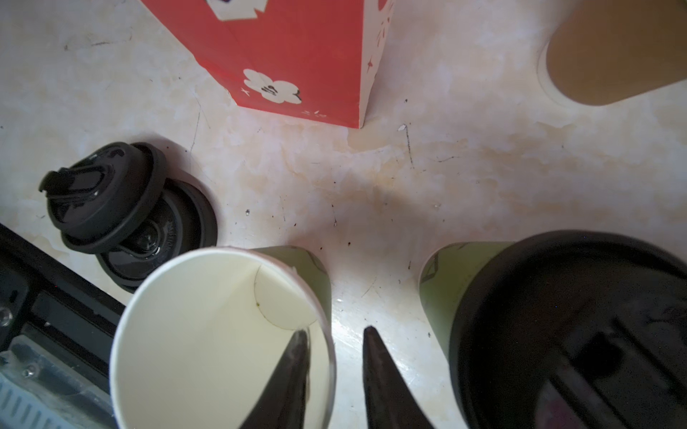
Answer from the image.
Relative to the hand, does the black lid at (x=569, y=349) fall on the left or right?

right

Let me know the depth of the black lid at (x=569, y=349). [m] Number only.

0.063

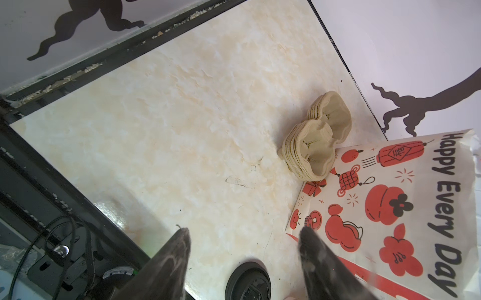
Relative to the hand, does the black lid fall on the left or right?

right

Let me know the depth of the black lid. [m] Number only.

0.296

